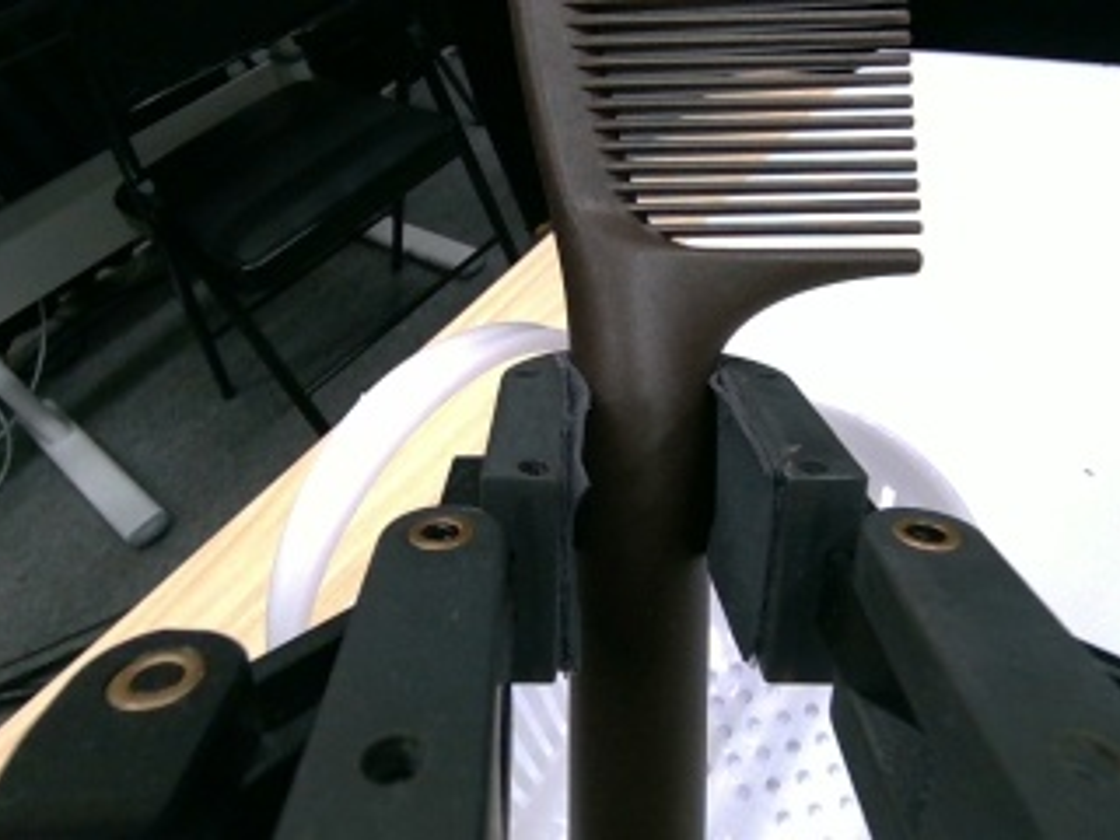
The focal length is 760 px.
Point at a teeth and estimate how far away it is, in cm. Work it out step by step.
Pixel: (750, 92)
Edge pixels: (596, 124), (911, 124)
Span in pixels = 911 - 596 = 315 px
Physical span: about 4.3 cm
Depth = focal length * physical span / span in pixels = 760 * 4.3 / 315 = 10.4 cm
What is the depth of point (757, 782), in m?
0.19
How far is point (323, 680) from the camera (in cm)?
7.1
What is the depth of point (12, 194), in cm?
126.6
